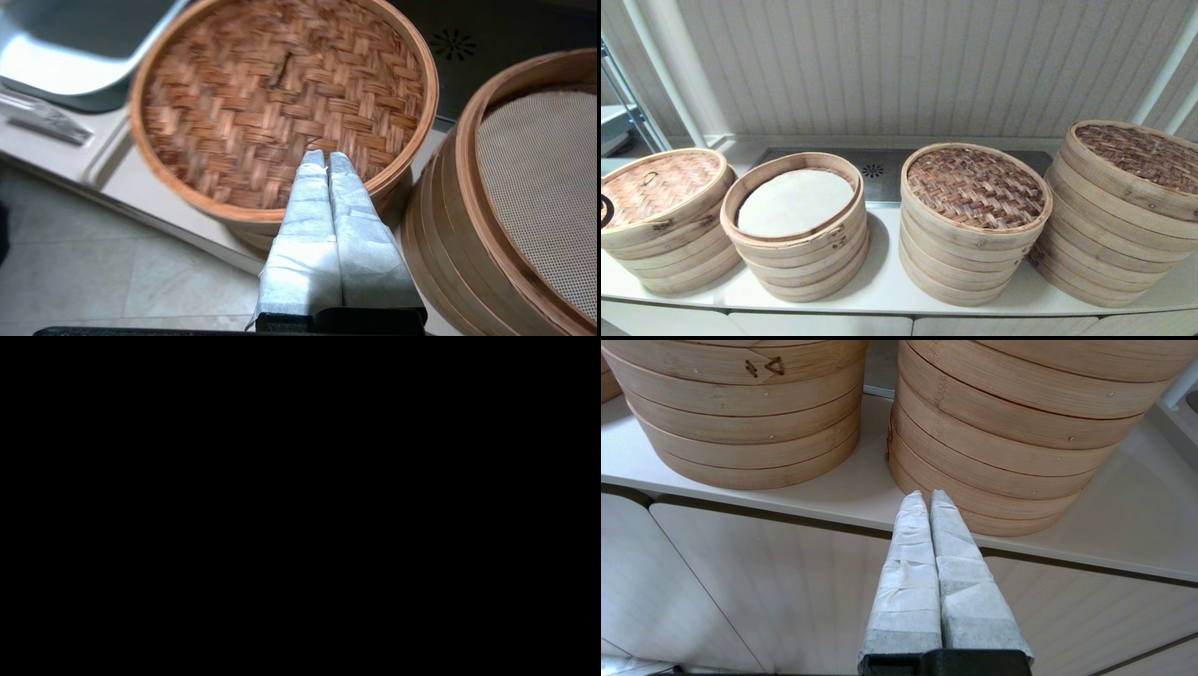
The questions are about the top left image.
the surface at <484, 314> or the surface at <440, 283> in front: The surface at <484, 314>.
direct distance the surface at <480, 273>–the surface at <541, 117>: 14.2 centimeters.
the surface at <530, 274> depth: 18.7 centimeters.
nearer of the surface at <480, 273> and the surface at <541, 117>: The surface at <480, 273>.
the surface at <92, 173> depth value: 44.1 centimeters.
